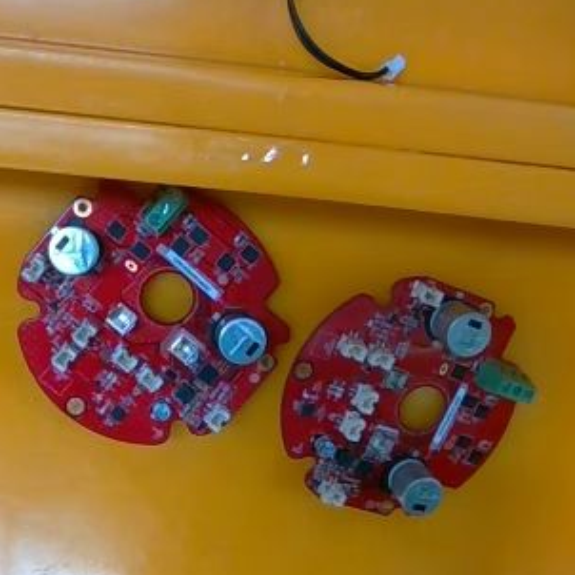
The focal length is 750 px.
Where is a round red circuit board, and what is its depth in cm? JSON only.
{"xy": [98, 349], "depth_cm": 26.1}
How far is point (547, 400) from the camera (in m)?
0.28
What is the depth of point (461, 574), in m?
0.30
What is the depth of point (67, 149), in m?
0.19
